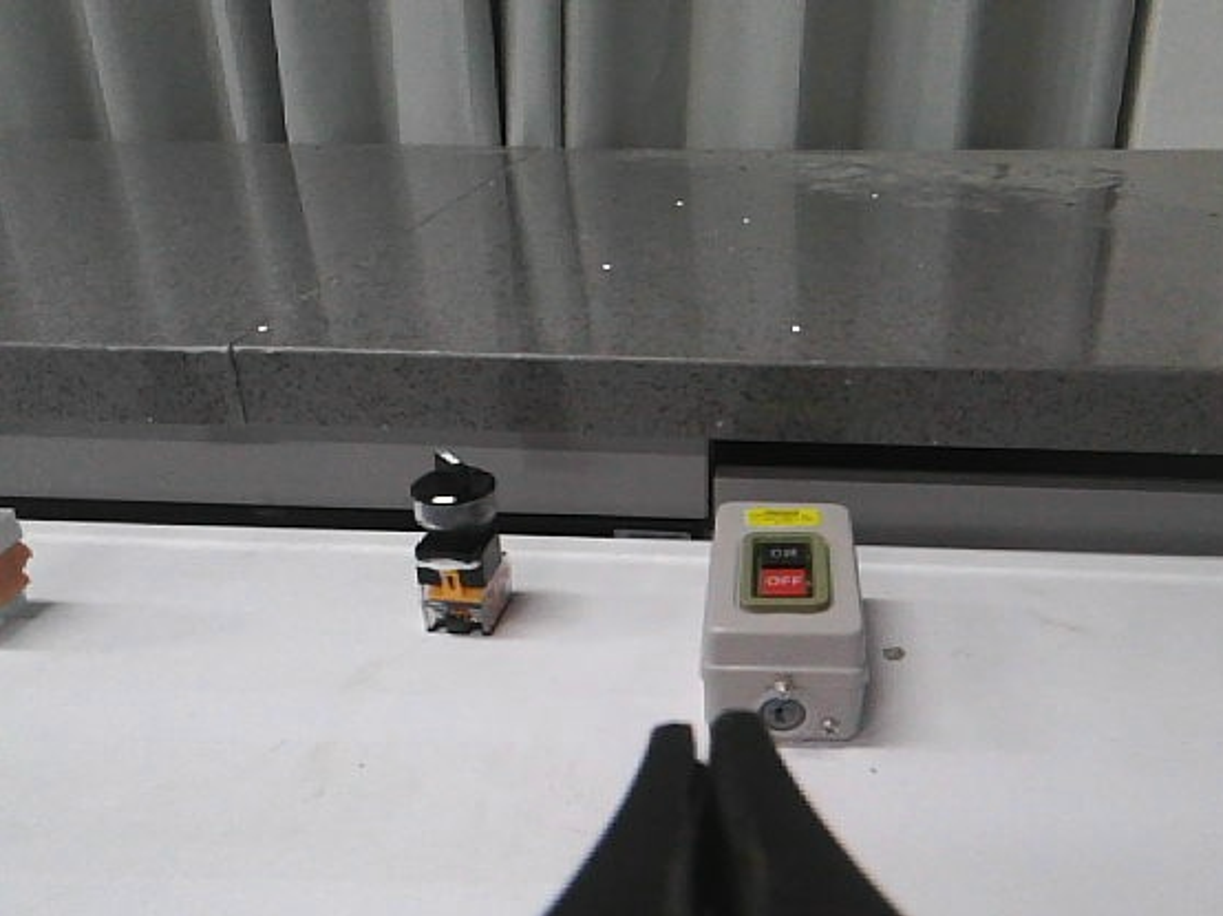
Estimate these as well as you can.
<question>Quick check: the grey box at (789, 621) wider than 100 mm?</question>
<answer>no</answer>
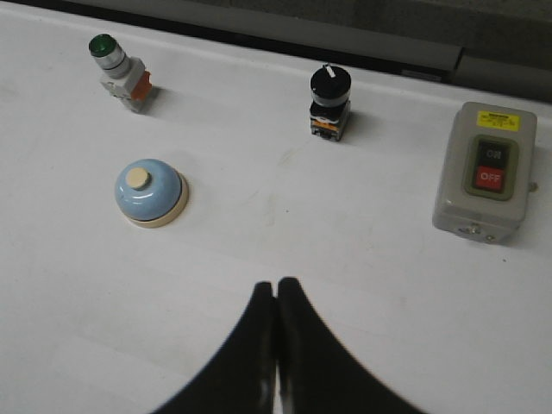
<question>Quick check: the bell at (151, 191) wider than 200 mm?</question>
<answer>no</answer>
